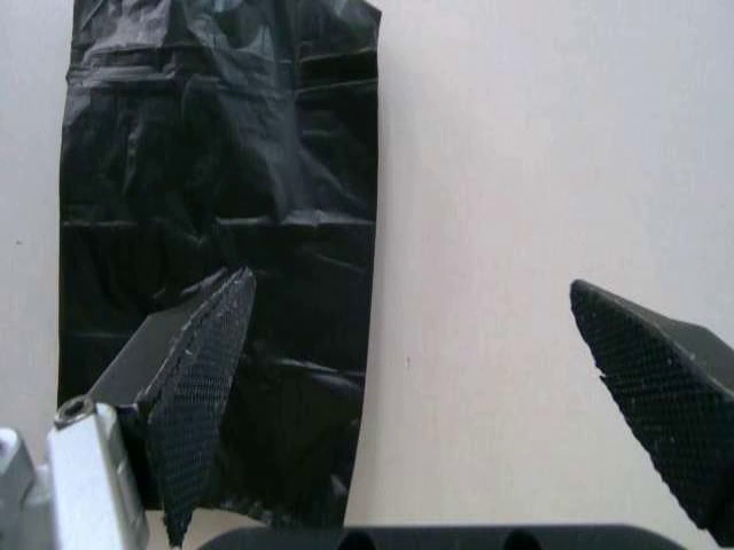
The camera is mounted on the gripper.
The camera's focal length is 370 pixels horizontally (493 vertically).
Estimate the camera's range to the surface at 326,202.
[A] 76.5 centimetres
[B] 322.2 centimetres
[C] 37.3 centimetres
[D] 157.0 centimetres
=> C
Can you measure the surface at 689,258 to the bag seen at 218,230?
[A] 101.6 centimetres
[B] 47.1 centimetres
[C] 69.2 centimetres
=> B
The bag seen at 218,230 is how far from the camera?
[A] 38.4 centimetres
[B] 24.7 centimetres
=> A
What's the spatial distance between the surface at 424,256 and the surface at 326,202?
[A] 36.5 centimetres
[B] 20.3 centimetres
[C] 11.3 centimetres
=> C
